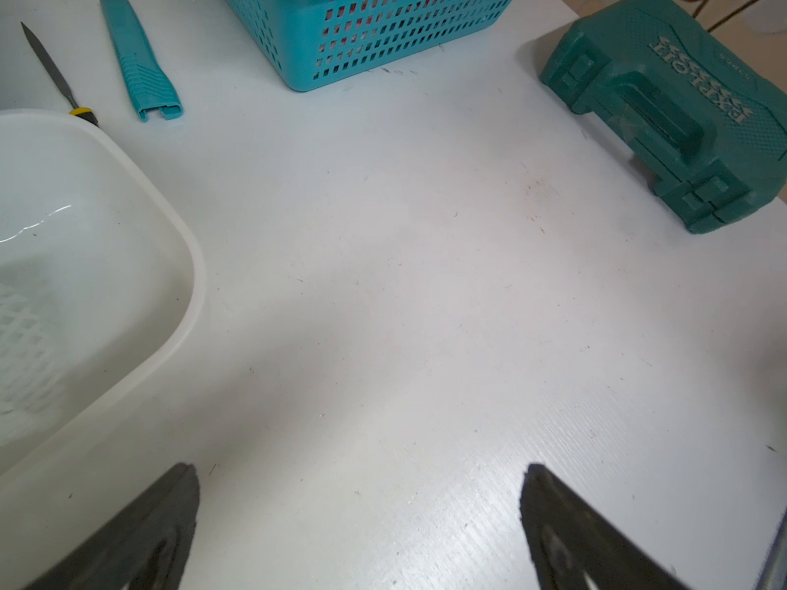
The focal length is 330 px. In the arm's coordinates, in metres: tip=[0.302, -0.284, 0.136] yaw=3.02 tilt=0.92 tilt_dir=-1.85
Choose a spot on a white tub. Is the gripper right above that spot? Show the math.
White tub: at (191, 265)
Going straight down, the gripper lands at: (320, 467)
Error right in the image ≈ -0.078 m
Error up in the image ≈ 0.091 m
Image right, in the arm's axes = (cos(yaw), sin(yaw)) = (cos(3.02), sin(3.02)) = (-0.993, 0.121)
Image up, in the arm's axes = (-sin(yaw), cos(yaw)) = (-0.121, -0.993)
Move = error right × image right + error up × image up = -0.078 × (-0.993, 0.121) + 0.091 × (-0.121, -0.993) = (0.066, -0.100) m
Goal = tip + move = (0.302, -0.284) + (0.066, -0.100) = (0.368, -0.384) m
Distance to move = √(0.066² + (-0.100)²) = 0.120 m
Lined up (within 0.02 m)? 0.120 ≥ 0.02, so no
